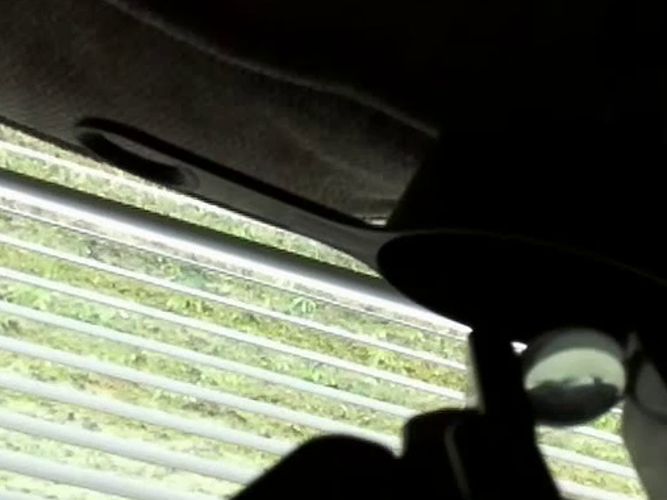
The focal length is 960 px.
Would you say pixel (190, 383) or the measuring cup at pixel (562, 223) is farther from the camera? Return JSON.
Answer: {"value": "pixel (190, 383)"}
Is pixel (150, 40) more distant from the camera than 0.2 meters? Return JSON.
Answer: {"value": true}
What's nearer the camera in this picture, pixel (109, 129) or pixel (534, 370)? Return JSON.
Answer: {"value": "pixel (534, 370)"}
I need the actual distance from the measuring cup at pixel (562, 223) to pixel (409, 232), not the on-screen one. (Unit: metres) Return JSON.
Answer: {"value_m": 0.036}
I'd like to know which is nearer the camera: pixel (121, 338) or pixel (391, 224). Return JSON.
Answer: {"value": "pixel (391, 224)"}
